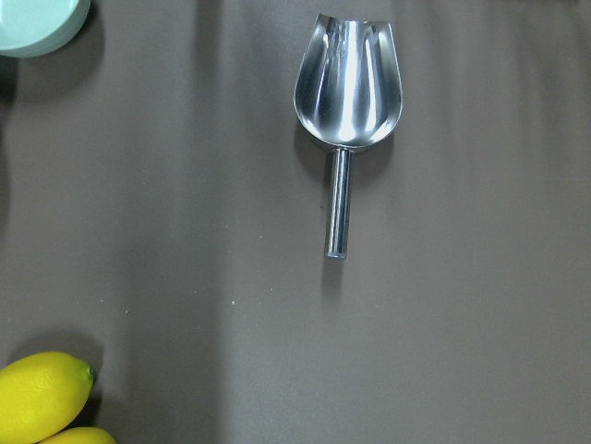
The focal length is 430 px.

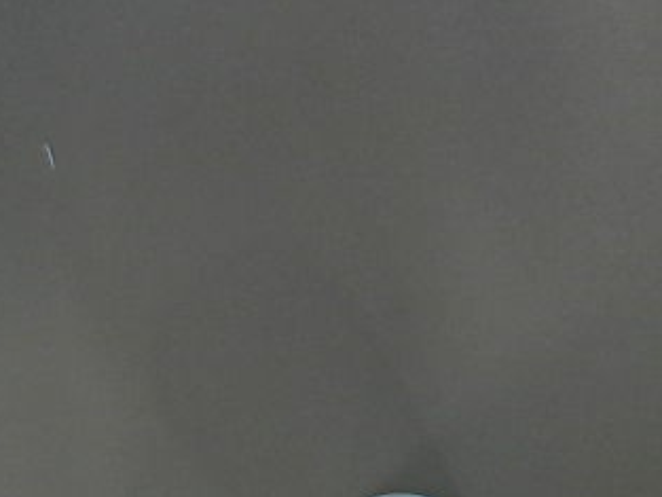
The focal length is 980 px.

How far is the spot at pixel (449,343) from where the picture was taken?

The camera is 0.312 m from the spot at pixel (449,343).

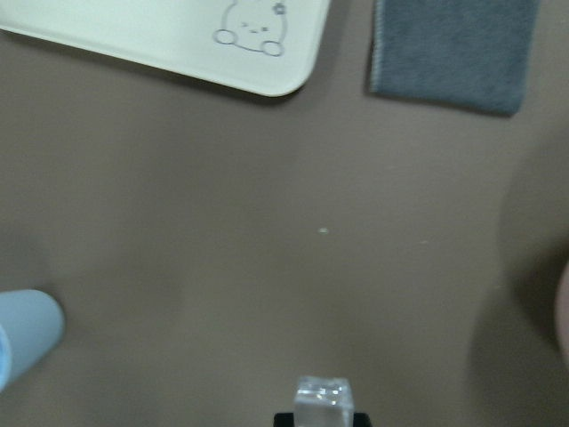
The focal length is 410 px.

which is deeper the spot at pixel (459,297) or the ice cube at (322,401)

It's the spot at pixel (459,297).

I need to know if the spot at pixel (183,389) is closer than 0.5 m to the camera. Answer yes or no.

Yes.

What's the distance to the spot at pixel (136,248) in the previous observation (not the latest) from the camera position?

Close to 0.331 m.

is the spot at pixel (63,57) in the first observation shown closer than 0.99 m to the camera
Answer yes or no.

Yes.

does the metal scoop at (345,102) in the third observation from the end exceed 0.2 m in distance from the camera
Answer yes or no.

Yes.

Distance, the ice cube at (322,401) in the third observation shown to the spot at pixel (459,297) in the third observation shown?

My estimate is 0.242 m.

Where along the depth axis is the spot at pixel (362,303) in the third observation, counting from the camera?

About 0.350 m.

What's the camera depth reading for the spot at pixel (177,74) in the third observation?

Close to 0.356 m.

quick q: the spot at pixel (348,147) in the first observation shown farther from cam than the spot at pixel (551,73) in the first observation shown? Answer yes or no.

No.

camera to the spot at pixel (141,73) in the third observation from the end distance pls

Somewhere near 0.411 m.

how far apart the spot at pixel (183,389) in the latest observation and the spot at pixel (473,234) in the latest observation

0.283 m or so.

